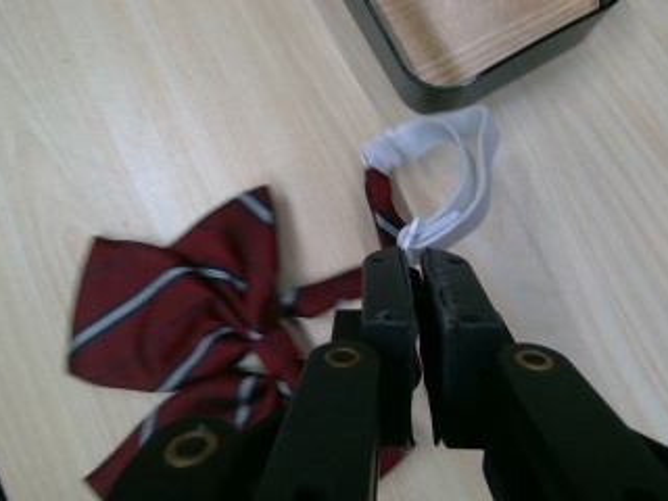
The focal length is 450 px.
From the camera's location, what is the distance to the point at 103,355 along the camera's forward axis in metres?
0.20

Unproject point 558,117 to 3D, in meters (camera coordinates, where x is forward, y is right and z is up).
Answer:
(0.194, 0.100, 0.059)

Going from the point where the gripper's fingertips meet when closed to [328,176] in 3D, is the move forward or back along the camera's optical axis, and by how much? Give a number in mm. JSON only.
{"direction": "forward", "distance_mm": 90}

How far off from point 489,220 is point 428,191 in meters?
0.03

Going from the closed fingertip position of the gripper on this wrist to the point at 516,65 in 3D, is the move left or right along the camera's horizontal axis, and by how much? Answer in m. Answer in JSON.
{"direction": "right", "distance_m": 0.056}

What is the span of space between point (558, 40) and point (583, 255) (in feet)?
0.29

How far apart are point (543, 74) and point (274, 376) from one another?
17.8 centimetres

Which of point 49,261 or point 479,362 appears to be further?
point 49,261

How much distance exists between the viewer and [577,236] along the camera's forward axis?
19.0 cm

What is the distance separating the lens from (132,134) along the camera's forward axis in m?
0.21

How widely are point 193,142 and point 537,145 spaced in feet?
0.50

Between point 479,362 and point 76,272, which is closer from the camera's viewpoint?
point 479,362

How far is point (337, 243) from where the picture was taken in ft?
0.65

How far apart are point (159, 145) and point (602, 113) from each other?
198 millimetres

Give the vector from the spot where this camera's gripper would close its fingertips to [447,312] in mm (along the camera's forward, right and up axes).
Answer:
(-32, 3, -2)

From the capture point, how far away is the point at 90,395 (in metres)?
0.20

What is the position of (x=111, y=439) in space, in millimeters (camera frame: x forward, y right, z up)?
(201, -95, -81)

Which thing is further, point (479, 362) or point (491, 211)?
point (491, 211)

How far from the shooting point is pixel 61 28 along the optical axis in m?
0.22

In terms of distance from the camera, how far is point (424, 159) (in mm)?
198

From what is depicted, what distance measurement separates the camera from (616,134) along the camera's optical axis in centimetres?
19.1

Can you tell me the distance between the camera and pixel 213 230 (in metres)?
0.20

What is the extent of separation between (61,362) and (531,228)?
214 mm

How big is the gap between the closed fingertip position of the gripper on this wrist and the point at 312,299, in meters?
0.09

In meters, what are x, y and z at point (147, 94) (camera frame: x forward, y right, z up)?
(0.212, -0.084, 0.071)
